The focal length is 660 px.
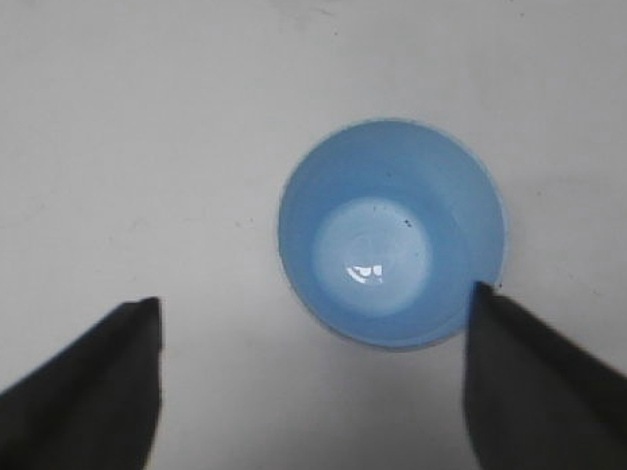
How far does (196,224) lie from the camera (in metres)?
0.293

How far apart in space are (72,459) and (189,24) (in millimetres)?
258

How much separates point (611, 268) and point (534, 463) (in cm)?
22.0

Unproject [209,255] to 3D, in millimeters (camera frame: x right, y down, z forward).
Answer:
(-46, 9, 291)

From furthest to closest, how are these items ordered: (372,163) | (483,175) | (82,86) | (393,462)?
(82,86) → (393,462) → (372,163) → (483,175)

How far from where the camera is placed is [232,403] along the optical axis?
0.282 meters

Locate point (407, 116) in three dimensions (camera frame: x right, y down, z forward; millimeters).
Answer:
(43, -54, 301)

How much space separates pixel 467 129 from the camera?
29.9 centimetres

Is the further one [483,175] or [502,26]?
[502,26]

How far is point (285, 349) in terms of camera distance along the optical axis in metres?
0.285

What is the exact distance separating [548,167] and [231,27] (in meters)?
0.159

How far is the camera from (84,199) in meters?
0.294

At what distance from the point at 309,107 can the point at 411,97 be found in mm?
48

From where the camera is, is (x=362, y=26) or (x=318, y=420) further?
(x=362, y=26)

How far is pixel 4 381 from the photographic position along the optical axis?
283 millimetres

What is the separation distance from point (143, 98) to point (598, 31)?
0.213 m

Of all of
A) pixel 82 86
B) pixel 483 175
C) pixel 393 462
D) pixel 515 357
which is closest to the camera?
pixel 515 357

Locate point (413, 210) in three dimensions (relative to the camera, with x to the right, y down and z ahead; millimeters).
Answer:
(43, -10, 283)

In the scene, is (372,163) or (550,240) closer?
(372,163)

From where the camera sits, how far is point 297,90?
30.3 cm

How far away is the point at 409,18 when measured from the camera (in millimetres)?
308

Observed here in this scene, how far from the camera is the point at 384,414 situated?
0.281 metres

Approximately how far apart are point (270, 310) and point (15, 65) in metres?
0.163
